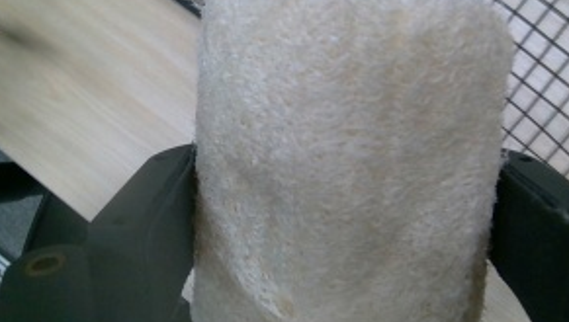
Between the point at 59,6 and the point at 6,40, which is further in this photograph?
the point at 6,40

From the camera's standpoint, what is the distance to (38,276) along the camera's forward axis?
0.063 meters

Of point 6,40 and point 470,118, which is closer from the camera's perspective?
point 470,118

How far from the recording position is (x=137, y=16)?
0.968 feet

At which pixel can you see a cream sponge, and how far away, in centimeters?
(345, 176), 6.9 centimeters

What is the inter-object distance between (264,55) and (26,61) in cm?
33.5

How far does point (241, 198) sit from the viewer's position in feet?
0.255

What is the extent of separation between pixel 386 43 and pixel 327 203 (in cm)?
2.7

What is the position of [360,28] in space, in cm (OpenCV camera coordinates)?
(1.1, -2.0, 6.2)

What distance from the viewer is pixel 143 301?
0.225 ft

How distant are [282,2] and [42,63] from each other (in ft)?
1.068

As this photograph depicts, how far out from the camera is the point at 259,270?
79mm

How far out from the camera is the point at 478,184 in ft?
0.247

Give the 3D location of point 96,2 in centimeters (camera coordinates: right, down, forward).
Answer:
(-13.4, -11.4, 30.3)

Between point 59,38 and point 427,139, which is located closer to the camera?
point 427,139

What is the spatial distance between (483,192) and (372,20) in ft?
0.127

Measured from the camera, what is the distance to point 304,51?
6.5cm

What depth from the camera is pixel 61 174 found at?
0.339 m
